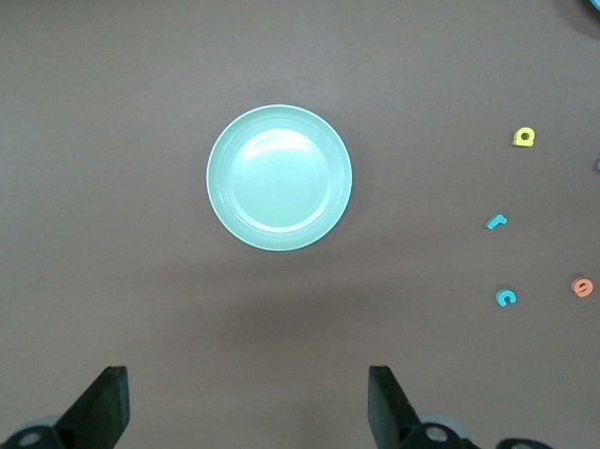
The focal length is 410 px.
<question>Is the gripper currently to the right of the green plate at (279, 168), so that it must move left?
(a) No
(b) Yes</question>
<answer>a</answer>
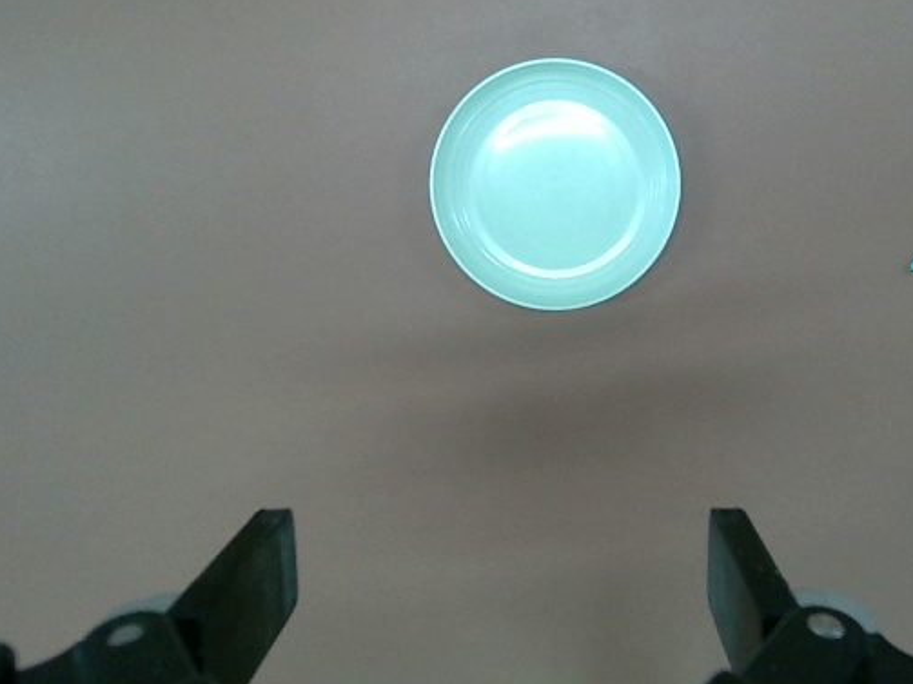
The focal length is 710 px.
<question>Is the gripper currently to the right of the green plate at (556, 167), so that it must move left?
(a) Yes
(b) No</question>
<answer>b</answer>
